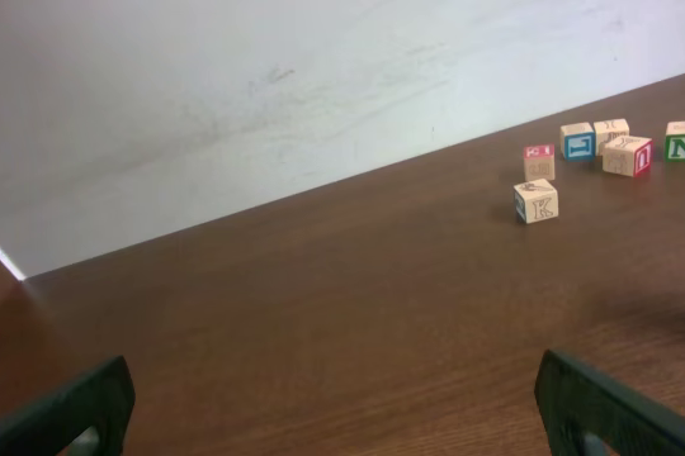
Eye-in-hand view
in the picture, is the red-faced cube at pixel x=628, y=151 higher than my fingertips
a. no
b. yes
b. yes
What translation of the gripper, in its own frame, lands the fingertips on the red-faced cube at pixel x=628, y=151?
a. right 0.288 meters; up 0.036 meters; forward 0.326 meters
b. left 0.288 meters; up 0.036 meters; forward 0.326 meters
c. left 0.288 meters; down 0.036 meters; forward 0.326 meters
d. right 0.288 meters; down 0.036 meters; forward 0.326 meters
d. right 0.288 meters; down 0.036 meters; forward 0.326 meters
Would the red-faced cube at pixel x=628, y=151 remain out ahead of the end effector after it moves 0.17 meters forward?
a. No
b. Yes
b. Yes
